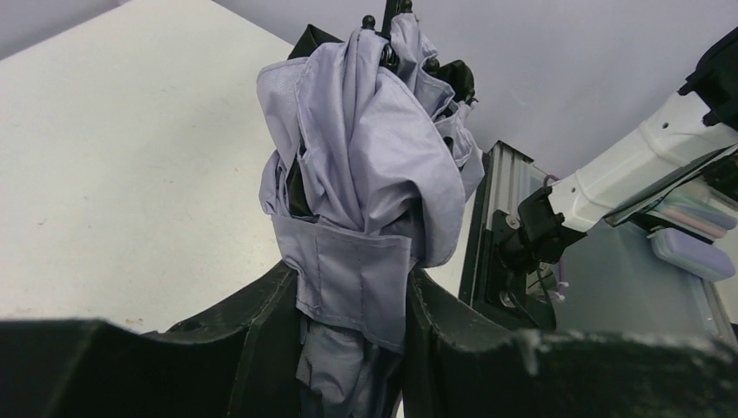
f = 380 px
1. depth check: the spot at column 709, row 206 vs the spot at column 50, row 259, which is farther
Looks like the spot at column 709, row 206.
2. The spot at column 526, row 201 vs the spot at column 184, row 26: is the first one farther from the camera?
No
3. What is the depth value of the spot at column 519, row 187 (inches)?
Looks like 30.3in.
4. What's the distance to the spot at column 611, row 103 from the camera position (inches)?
Around 27.4in.
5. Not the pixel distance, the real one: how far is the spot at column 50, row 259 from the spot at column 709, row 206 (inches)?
My estimate is 44.8in.
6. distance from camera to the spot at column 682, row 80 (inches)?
25.1in, roughly.
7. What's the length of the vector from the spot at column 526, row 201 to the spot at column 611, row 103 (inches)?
Just about 12.7in.
